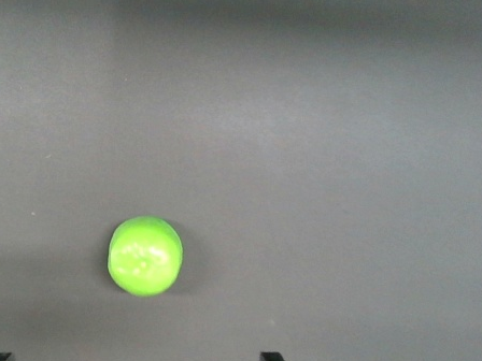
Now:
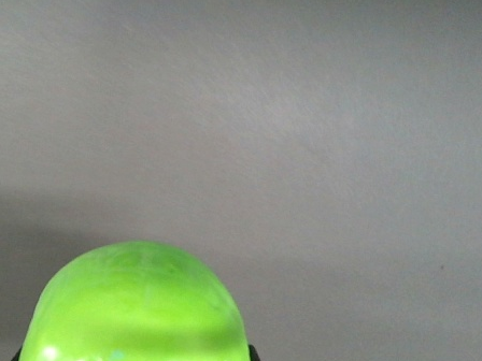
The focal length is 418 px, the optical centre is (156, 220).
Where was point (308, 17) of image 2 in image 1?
[232, 62]
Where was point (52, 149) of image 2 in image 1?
[85, 155]
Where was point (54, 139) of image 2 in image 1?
[86, 148]
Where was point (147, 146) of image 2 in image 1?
[142, 148]
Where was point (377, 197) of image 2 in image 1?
[291, 167]
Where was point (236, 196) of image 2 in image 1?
[200, 174]
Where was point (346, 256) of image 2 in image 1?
[276, 207]
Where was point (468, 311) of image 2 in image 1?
[365, 238]
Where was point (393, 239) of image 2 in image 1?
[305, 194]
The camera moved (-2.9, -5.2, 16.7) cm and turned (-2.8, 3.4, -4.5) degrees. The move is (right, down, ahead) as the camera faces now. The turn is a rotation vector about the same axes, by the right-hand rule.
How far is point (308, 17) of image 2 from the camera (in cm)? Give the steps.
Match in image 1: (232, 62)
Lens distortion: small
Corrected for the turn = (232, 62) rotated by (2.8, -3.4, 4.5) degrees = (221, 46)
Disparity in x = 221 - 308 = -87 px
Pixels from centre = 221 - 156 = 65 px
Depth = (focal length · move right - pixels from centre · move ahead) / disparity = (418 · (-2.9) - 65 · 16.7) / (-87) = (-1212.2 - 1085.5) / (-87) = -2297.7 / (-87) = 26.4 cm
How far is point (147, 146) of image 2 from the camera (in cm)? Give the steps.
Match in image 1: (142, 148)
Lens distortion: small
Corrected for the turn = (142, 148) rotated by (2.8, -3.4, 4.5) degrees = (123, 125)
Disparity in x = 123 - 147 = -24 px
Pixels from centre = 123 - 156 = -33 px
Depth = (focal length · move right - pixels from centre · move ahead) / disparity = (418 · (-2.9) - (-33) · 16.7) / (-24) = (-1212.2 - (-551.1)) / (-24) = -661.1 / (-24) = 27.5 cm
